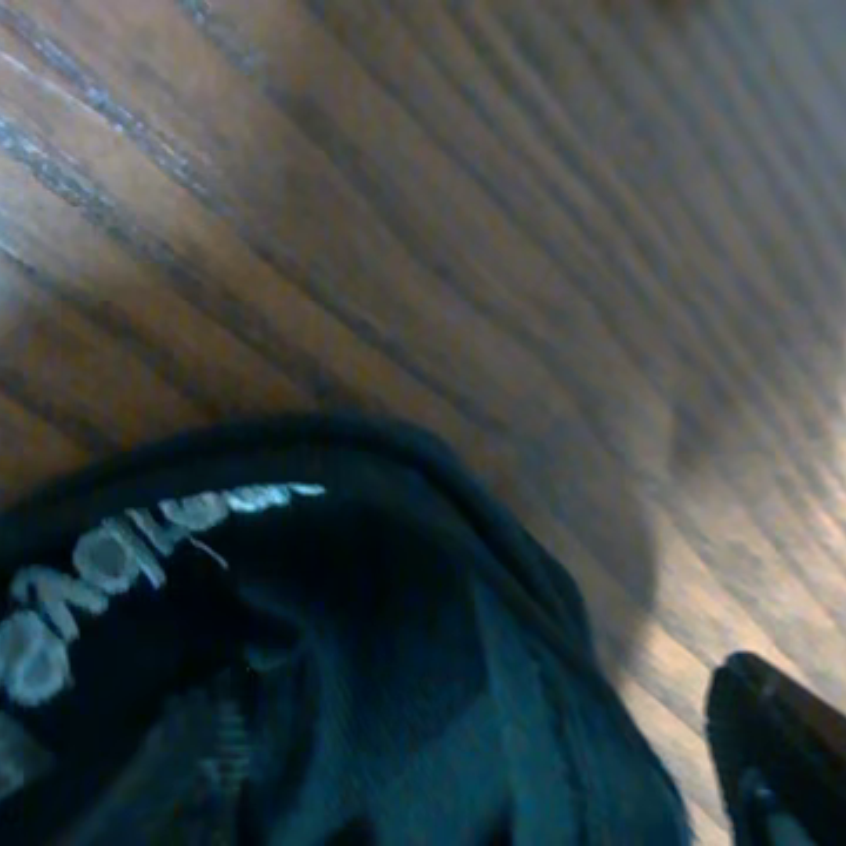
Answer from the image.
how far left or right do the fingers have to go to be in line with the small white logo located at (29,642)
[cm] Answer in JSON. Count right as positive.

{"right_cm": -5}

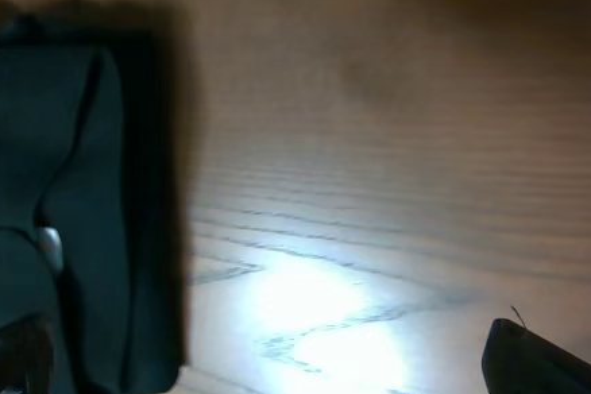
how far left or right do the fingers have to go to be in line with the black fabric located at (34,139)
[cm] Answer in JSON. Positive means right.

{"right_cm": -12}

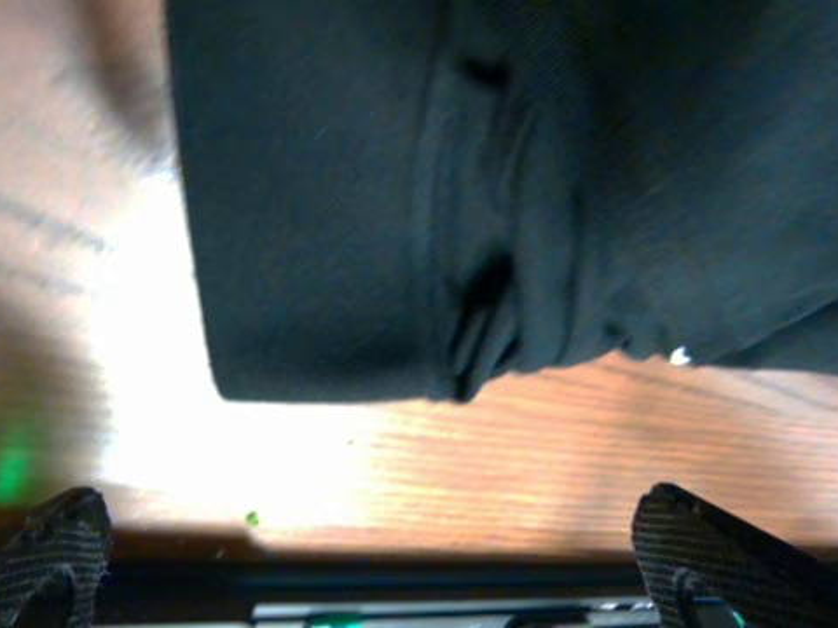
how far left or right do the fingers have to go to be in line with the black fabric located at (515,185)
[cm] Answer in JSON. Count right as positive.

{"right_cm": 4}

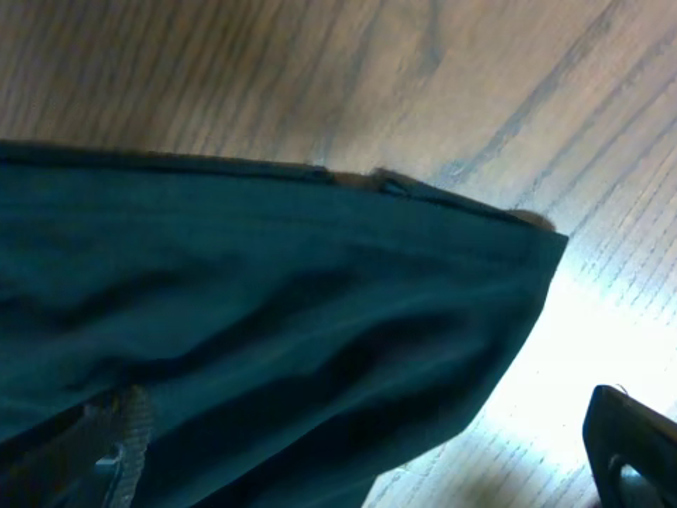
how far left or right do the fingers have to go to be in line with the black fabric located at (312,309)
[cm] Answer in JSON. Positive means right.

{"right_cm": -2}

